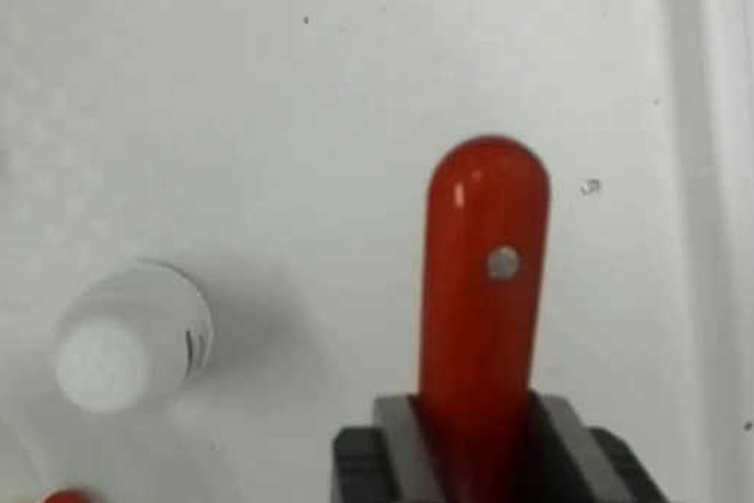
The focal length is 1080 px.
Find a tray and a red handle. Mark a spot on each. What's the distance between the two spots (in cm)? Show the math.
Tray: pixel (191, 24), depth: about 34.7 cm
Red handle: pixel (487, 201), depth: about 14.8 cm
Offset across the image: about 10.1 cm
Depth offset = 34.7 - 14.8 = 19.9 cm
Straight-line distance = sqrt(offset across the image^2 + depth offset^2) = sqrt(10.1^2 + 19.9^2) = 22.3 cm
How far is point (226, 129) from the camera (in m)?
0.352
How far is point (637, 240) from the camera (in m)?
0.349
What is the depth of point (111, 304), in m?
0.296
